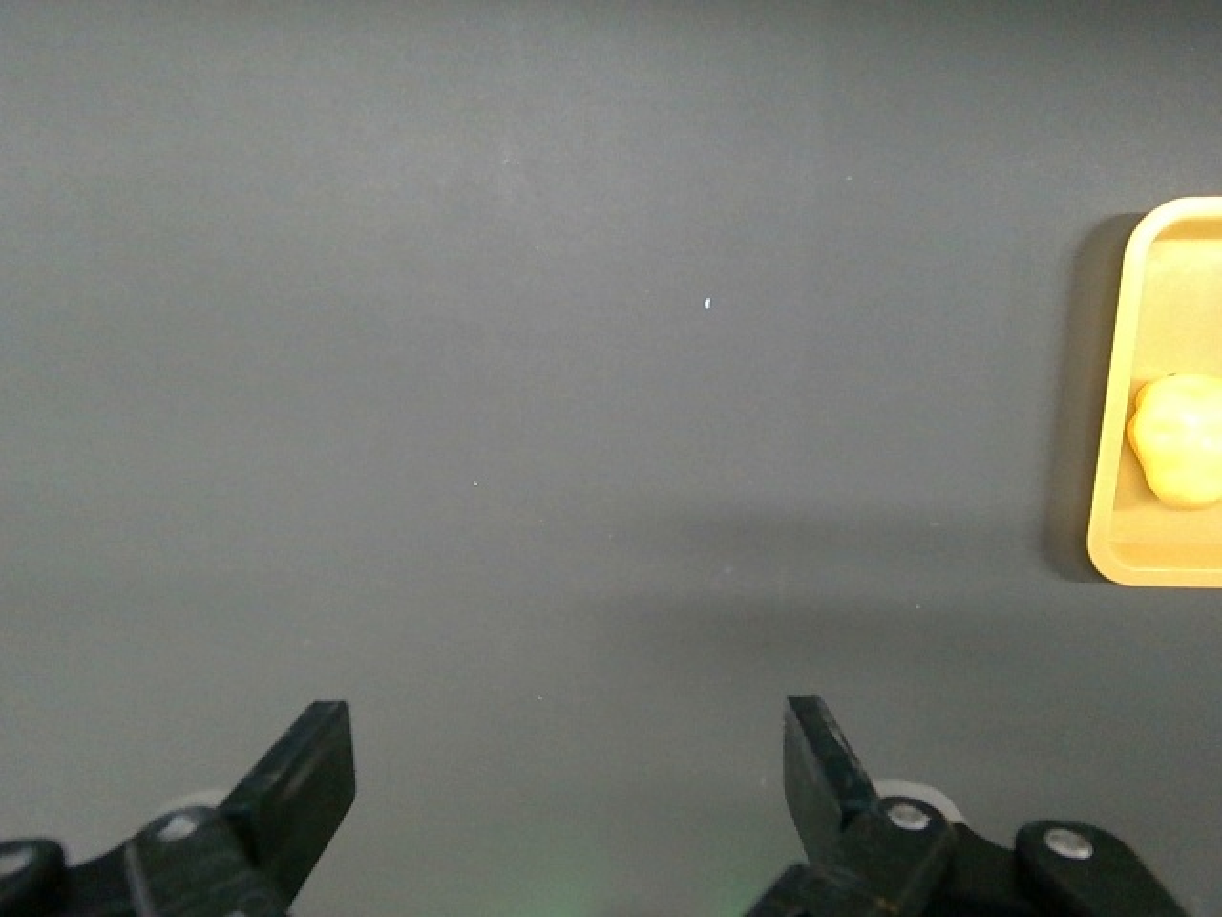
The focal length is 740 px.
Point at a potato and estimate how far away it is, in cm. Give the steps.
Location: (1180, 440)
Opposite edges: (1174, 375), (1174, 507)
Size in the image = 507 - 375 = 132 px
Physical size ≈ 9.0 cm
Distance from the camera = focal length · physical size / size in the image = 740 · 9.0 / 132 = 50.5 cm
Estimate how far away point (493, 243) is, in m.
0.526
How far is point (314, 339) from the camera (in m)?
0.548
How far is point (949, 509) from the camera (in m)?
0.547
